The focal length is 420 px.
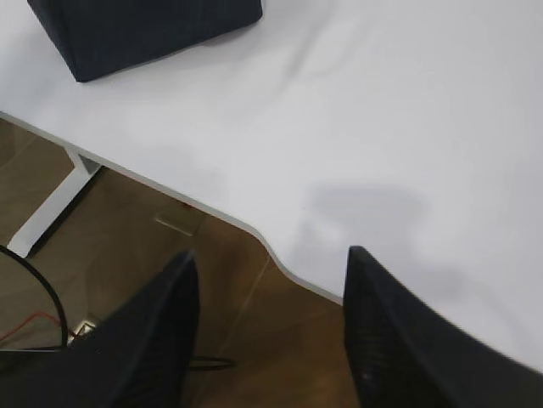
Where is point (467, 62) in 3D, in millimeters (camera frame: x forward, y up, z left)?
(492, 148, -228)

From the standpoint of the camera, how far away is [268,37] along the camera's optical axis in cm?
49.6

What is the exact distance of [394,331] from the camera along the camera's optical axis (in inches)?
3.04

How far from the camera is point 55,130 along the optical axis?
0.411 metres

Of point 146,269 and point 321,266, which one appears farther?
point 146,269

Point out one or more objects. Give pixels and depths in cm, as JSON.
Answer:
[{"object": "white table leg", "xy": [51, 205], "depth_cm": 111.8}]

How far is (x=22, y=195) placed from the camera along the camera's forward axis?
3.831 ft

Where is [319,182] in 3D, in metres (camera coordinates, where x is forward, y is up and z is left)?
(0.399, 0.006, -0.044)

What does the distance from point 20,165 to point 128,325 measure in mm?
1339

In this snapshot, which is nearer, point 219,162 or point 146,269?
point 219,162

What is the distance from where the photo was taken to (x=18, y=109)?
42.2 centimetres

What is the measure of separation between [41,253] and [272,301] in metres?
0.603

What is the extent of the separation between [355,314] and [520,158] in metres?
0.399

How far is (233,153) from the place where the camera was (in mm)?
410

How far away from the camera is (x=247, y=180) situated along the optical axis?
0.395m

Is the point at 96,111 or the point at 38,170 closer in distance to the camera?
the point at 96,111

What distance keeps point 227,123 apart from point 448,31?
306 mm

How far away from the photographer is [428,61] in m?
0.490
